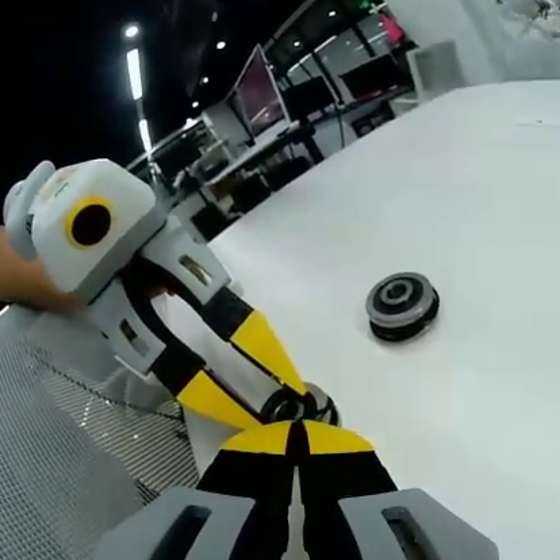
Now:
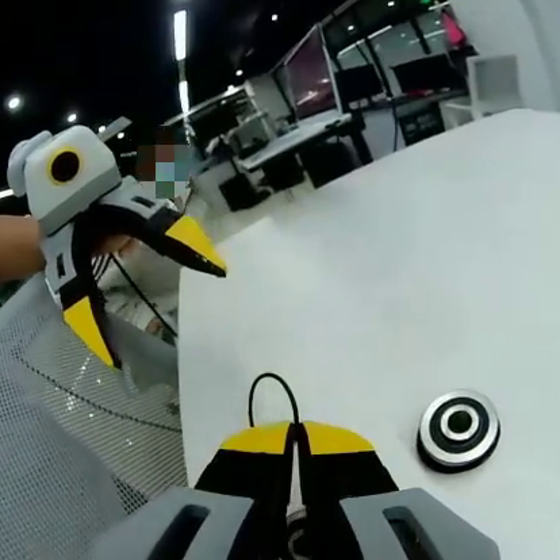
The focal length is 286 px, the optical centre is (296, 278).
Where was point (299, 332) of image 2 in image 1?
[270, 286]
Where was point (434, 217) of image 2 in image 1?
[375, 184]
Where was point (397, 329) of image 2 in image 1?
[346, 261]
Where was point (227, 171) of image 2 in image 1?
[197, 202]
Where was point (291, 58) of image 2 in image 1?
[239, 82]
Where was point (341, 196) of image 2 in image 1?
[298, 191]
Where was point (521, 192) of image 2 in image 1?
[450, 149]
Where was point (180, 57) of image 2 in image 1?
[137, 96]
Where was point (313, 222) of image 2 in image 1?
[276, 215]
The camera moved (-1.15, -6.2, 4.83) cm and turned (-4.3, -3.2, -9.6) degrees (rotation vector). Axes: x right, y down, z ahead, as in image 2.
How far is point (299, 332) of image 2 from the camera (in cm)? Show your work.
In image 1: (270, 286)
Lens distortion: small
With the camera's turn undone = (270, 286) rotated by (4.3, 3.2, 9.6) degrees = (287, 262)
Parallax in y = 262 − 332 = -70 px
Pixels from centre = 262 − 278 = -16 px
Depth = (focal length × move down − pixels from centre × move ahead) ÷ parallax = (286 × (-6.2) − (-16) × 4.83) ÷ (-70) = (-1773.2 − (-77.28)) ÷ (-70) = -1695.92 ÷ (-70) = 24.2 cm
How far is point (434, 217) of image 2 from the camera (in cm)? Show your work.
In image 1: (375, 184)
Lens distortion: too large to triangulate
Depth by eye ≈ 30.1 cm
